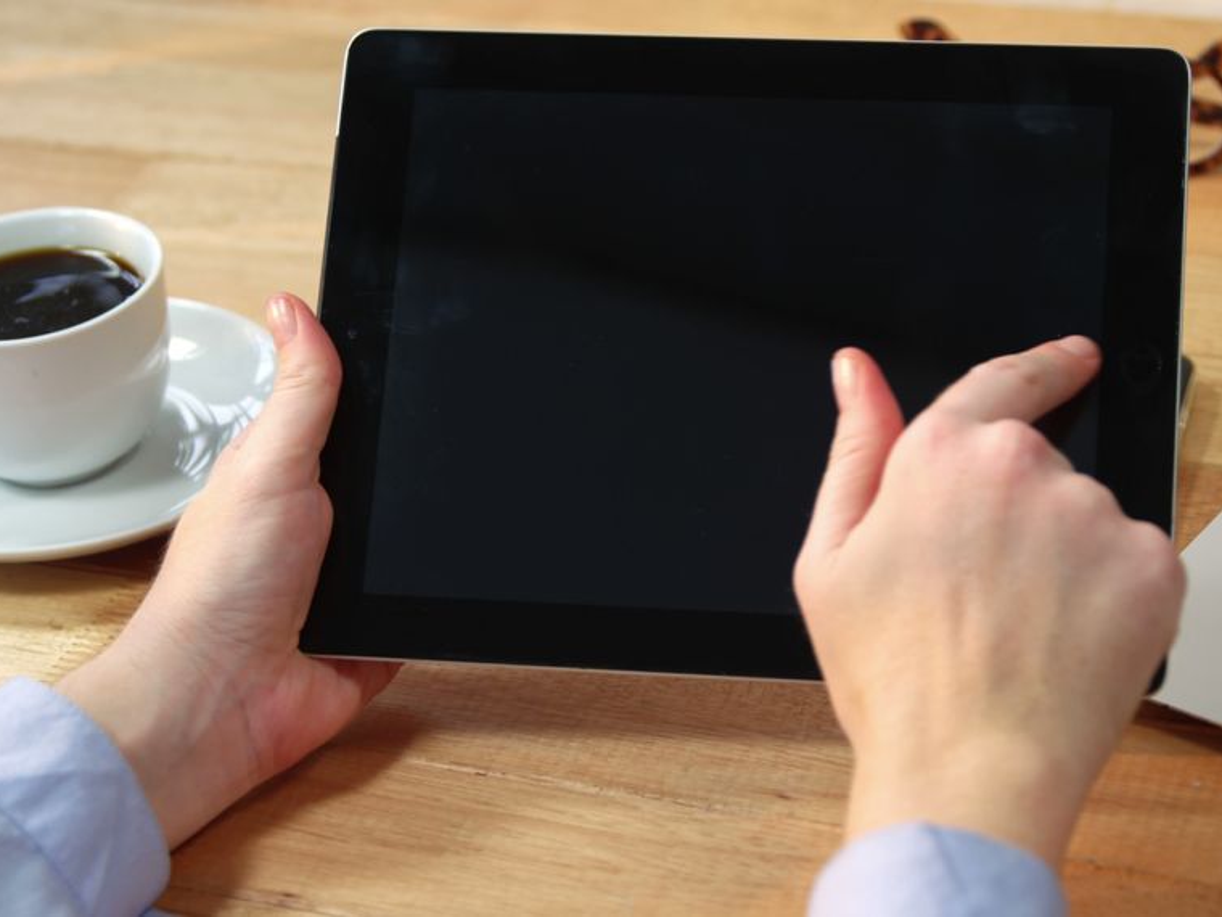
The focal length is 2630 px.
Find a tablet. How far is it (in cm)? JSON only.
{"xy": [703, 317], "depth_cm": 73.3}
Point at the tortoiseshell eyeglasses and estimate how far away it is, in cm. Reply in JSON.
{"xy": [1206, 95], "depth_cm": 103.9}
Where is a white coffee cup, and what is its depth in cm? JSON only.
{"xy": [26, 377], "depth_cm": 79.7}
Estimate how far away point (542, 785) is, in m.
0.728
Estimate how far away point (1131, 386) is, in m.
0.709
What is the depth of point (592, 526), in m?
0.725
